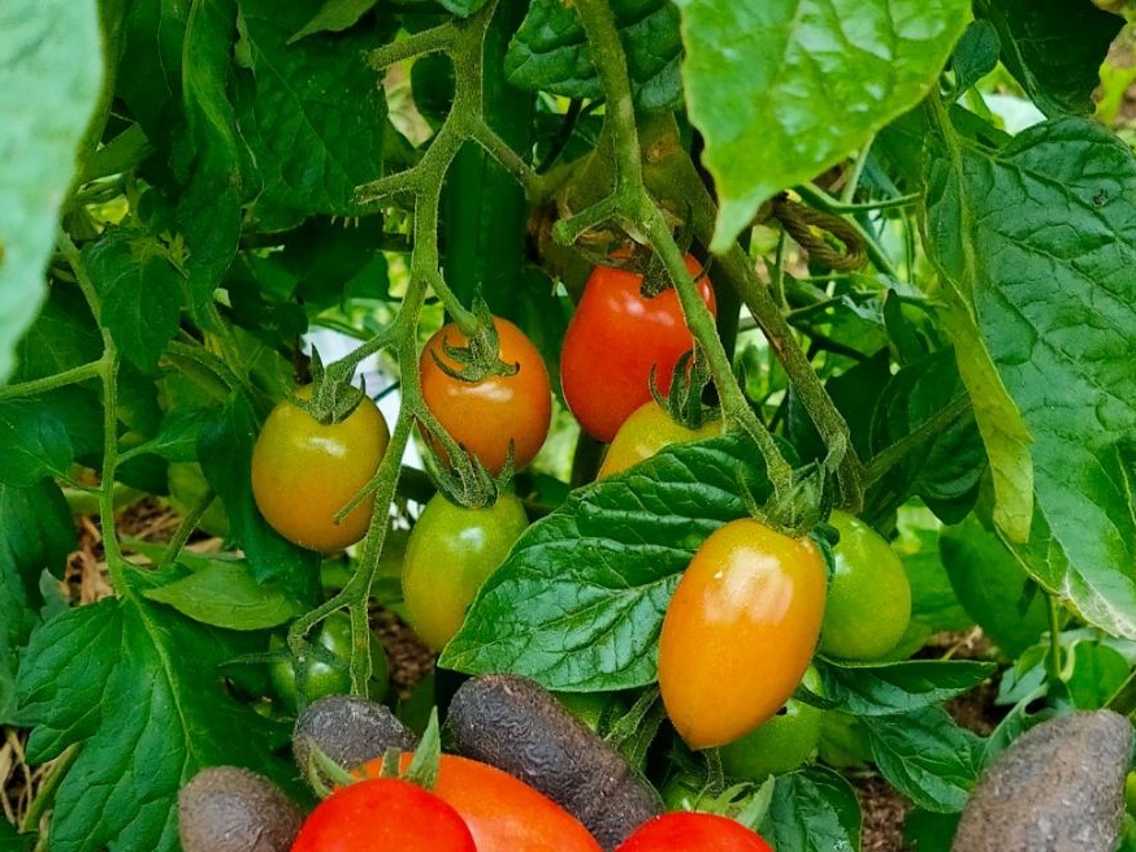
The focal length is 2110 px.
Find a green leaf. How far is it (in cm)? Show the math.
Pixel: (1069, 346)
Edge pixels: (1035, 128), (1119, 632)
Size in the image = √((1119 − 1035)² + (632 − 128)²) = 511 px
Physical size ≈ 9.8 cm
Depth = focal length × physical size / size in the image = 2110 × 9.8 / 511 = 40.5 cm
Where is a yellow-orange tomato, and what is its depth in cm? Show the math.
Pixel: (740, 631)
Edge pixels: (692, 745), (781, 532)
Size in the image = √((781 − 692)² + (745 − 532)²) = 231 px
Physical size ≈ 4.2 cm
Depth = focal length × physical size / size in the image = 2110 × 4.2 / 231 = 38.4 cm
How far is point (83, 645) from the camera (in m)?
0.45
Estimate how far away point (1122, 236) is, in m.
0.40
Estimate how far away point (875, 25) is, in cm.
30.6
